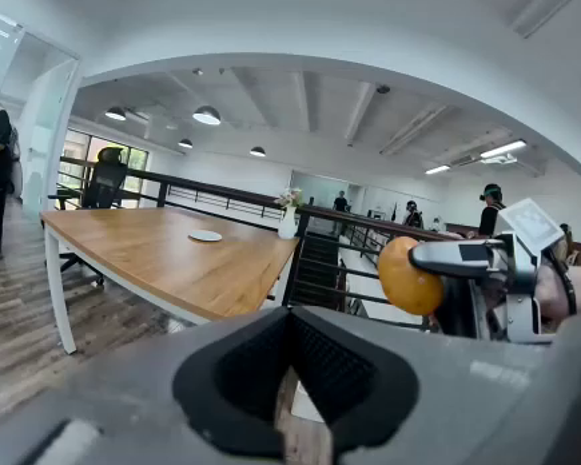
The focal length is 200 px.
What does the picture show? A bright indoor space with a wooden table by a black railing, an orange object held by a device on the right, and people in the background.
distance from camera to the point at (410, 275) in feet? Roughly 0.6 feet from the viewpoint.
What's the z-distance of the surface at (393, 167) from the camera in feet? 19.4 feet or so.
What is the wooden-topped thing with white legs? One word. Table
Depth-wise, which is further back, the surface at (134, 54) or the surface at (370, 114)? The surface at (370, 114) is the farther one.
Relative to the camera, is the surface at (245, 298) nearer than the surface at (219, 55)? yes
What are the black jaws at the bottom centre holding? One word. Nothing
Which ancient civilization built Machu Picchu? Machu Picchu was built by the Inca.
